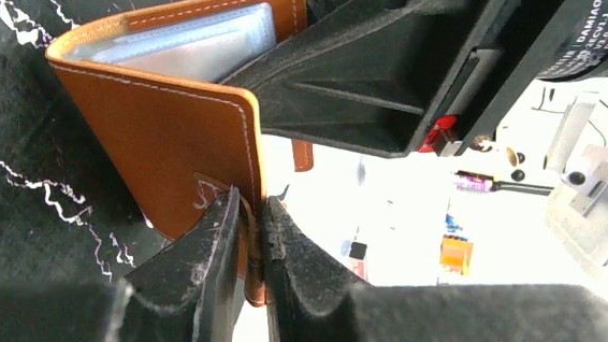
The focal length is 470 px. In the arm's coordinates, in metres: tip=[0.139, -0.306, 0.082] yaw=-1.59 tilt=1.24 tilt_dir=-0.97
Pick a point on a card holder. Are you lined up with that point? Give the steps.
Card holder: at (176, 125)
Going straight down, the gripper lands at: (186, 193)
Offset right in the picture ~ -0.012 m
Offset up in the picture ~ 0.027 m
Picture right, in the arm's axes = (cos(yaw), sin(yaw)) = (cos(-1.59), sin(-1.59)) = (-0.019, -1.000)
Picture up, in the arm's axes = (-sin(yaw), cos(yaw)) = (1.000, -0.019)
Move = offset right * picture right + offset up * picture up = -0.012 * (-0.019, -1.000) + 0.027 * (1.000, -0.019) = (0.027, 0.011) m
Goal = tip + move = (0.139, -0.306) + (0.027, 0.011) = (0.166, -0.295) m
Length of the move = sqrt(0.027**2 + 0.011**2) = 0.029 m
Lined up (within 0.02 m)? 0.029 >= 0.02, so no
